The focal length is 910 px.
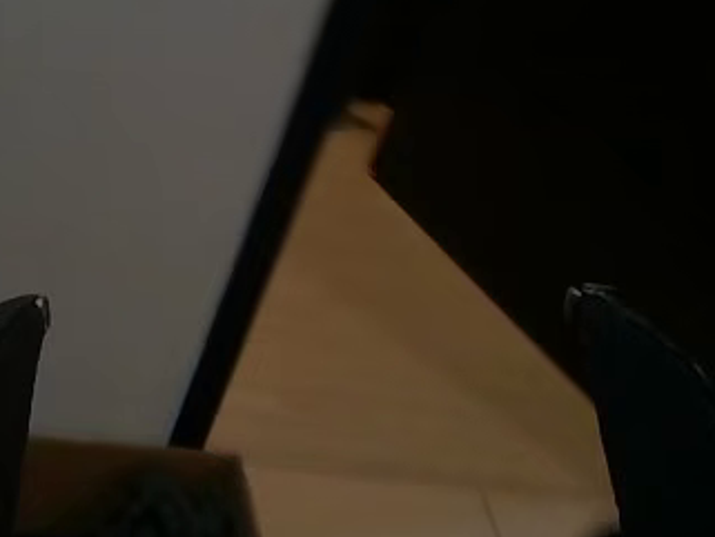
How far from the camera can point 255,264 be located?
0.640m

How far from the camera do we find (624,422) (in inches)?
4.06

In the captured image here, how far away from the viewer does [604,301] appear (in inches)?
4.22

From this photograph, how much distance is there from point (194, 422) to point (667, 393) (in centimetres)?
66.3

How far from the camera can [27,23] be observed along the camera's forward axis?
19.25 inches

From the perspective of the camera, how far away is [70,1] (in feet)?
1.598

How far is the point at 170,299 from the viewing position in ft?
2.099

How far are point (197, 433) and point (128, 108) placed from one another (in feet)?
0.997

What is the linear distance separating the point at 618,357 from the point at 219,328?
58.2 centimetres

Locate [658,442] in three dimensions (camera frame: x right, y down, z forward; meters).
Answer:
(0.029, 0.016, 0.095)

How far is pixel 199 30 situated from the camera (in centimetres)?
51.9

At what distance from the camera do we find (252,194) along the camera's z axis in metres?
0.600

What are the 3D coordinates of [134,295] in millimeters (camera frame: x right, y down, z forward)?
(-159, 19, 631)

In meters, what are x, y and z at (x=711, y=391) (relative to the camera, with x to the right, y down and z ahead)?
(0.031, 0.011, 0.088)

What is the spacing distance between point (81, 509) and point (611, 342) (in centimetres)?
70.0

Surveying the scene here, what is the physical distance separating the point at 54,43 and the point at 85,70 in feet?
0.082

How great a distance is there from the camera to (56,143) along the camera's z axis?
0.540 m
